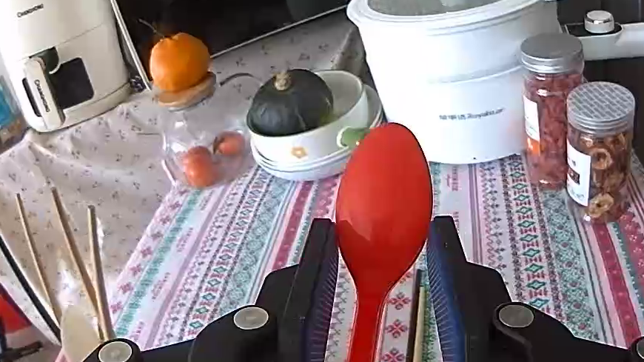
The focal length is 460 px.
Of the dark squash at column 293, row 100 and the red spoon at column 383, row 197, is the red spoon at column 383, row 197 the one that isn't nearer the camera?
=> no
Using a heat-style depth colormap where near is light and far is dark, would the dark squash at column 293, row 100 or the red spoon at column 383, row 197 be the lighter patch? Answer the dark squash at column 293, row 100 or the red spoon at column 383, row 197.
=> the red spoon
